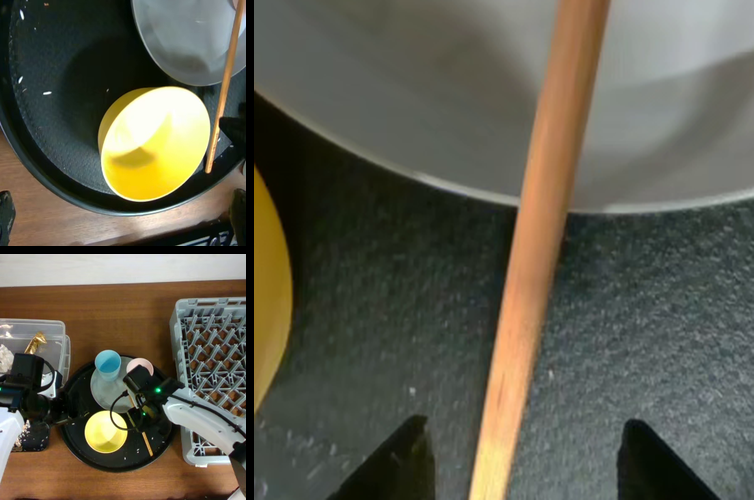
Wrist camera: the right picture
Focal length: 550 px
The camera is separated from the chopsticks at (546, 196) by 8.3 centimetres.
In this image, the depth of point (712, 285) is roughly 11.2 centimetres.
In this image, the depth of point (646, 349) is roughly 11.9 centimetres.
